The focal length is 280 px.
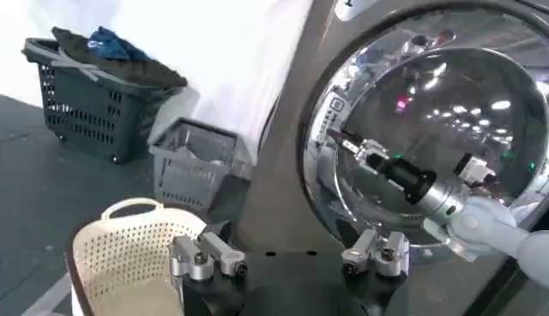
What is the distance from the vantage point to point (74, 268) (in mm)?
450

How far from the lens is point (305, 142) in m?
0.578

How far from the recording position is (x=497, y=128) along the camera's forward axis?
1.938 ft

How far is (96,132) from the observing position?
1073 millimetres

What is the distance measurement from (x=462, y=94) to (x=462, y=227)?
1.004ft

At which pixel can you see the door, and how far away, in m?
[428, 129], 0.619 m

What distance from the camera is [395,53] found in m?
0.527

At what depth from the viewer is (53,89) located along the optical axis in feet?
3.408

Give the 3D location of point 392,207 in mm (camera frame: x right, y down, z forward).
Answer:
(293, 120, 688)

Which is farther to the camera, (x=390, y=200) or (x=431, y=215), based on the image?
(x=390, y=200)

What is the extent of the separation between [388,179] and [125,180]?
944 millimetres

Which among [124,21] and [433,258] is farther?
[124,21]

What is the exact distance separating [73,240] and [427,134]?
0.735 m

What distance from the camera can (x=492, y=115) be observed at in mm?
591

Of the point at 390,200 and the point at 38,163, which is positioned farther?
the point at 38,163

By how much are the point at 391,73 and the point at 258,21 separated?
760 mm

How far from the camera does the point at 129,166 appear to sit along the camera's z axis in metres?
1.151

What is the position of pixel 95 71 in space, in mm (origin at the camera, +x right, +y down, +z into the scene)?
(-587, -287, 933)
